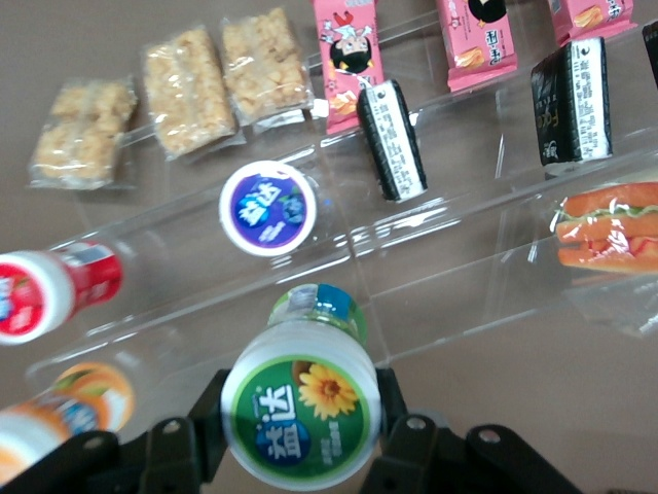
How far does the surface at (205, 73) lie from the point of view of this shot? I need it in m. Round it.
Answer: It's about 0.34 meters away.
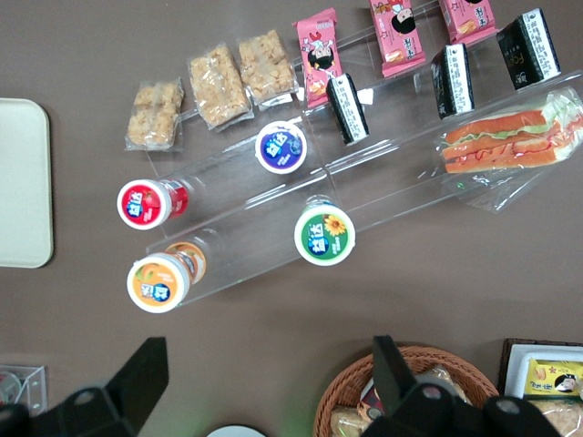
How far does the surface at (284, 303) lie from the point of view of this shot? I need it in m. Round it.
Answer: It's about 0.57 meters away.
